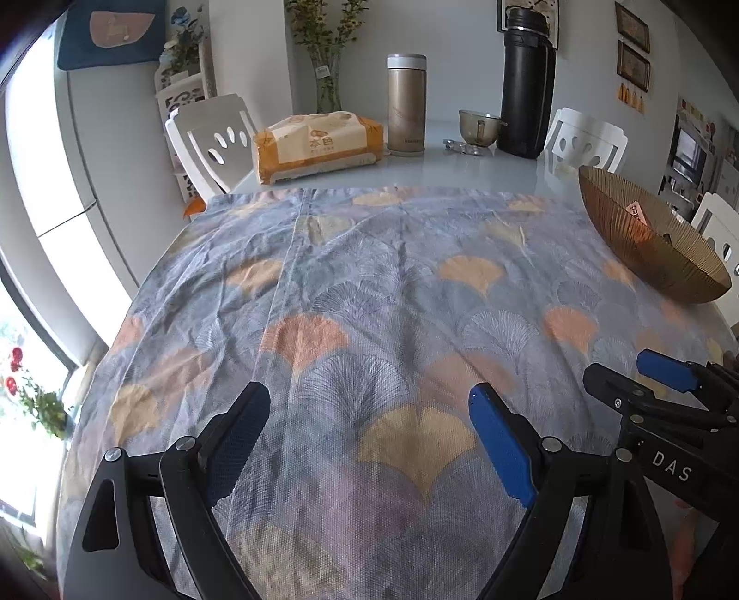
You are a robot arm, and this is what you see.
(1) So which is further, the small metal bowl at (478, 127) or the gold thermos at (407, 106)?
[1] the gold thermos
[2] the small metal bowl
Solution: [2]
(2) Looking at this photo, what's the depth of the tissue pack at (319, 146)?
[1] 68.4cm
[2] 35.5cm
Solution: [2]
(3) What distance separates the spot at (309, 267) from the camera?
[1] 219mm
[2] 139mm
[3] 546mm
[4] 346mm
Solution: [1]
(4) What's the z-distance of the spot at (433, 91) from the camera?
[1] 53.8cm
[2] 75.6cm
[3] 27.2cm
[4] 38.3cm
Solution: [2]
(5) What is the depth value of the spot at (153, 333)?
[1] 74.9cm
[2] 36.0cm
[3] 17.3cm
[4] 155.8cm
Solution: [3]
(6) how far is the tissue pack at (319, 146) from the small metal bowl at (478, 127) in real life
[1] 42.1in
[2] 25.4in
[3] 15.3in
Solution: [3]
